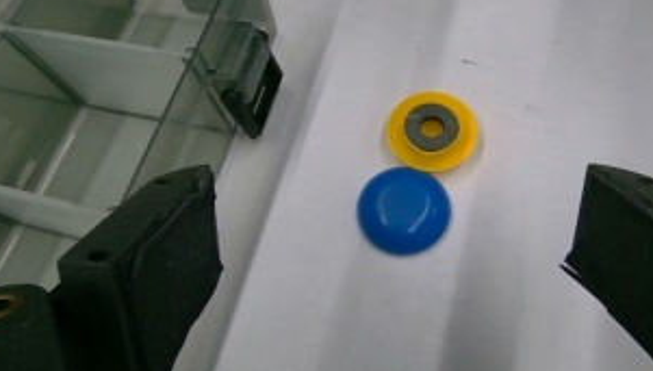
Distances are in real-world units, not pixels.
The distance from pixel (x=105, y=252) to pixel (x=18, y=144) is 12.0 cm.
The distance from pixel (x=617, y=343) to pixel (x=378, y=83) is 11.1 cm.
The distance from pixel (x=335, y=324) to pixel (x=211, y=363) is 3.8 cm.
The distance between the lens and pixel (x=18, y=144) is 16.0 cm.
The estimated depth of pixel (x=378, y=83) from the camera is 17.0 cm.
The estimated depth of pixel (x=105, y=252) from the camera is 6.6 cm.
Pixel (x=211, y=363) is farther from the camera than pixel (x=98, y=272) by 7.6 cm.
